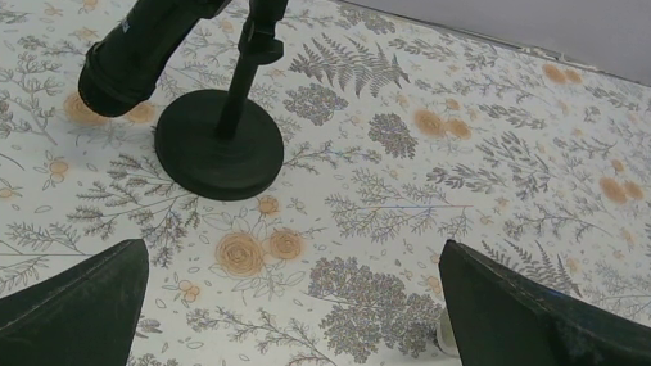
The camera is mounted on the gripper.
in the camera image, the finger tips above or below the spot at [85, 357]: Above.
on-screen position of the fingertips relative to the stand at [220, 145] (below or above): Below.
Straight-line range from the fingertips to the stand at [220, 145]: 29.7 centimeters.
